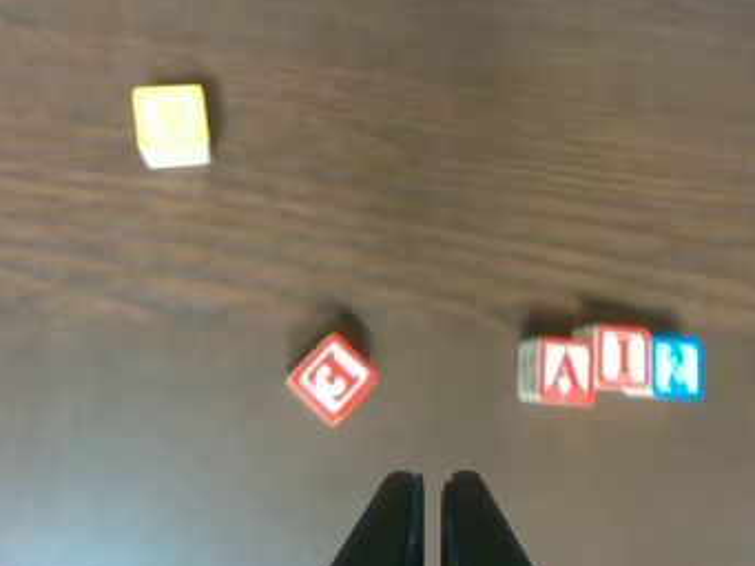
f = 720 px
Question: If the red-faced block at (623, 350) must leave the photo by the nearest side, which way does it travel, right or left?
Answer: right

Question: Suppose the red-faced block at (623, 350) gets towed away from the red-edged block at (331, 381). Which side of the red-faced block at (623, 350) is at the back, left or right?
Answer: left

